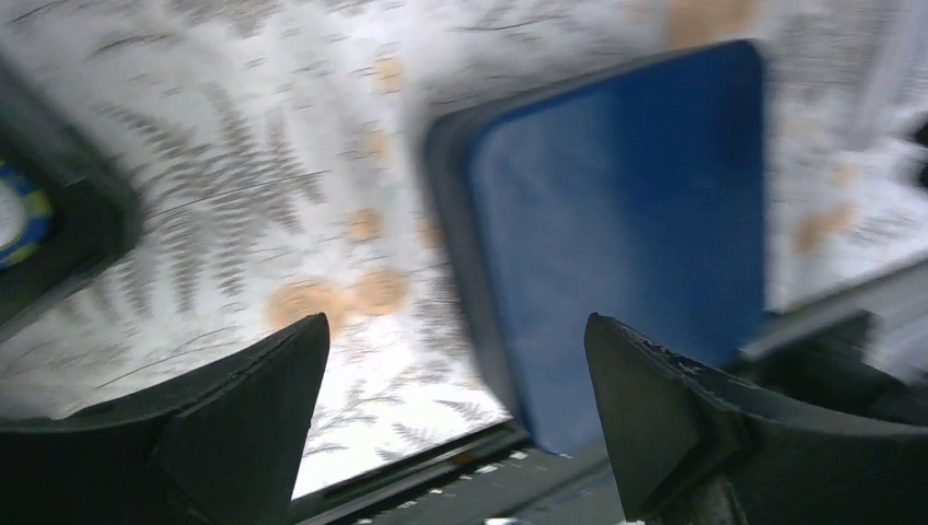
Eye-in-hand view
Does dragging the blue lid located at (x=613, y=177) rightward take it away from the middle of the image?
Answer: Yes.
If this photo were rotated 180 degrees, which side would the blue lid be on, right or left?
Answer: Left.
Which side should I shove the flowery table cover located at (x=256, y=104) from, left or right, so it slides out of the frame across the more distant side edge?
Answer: Left.
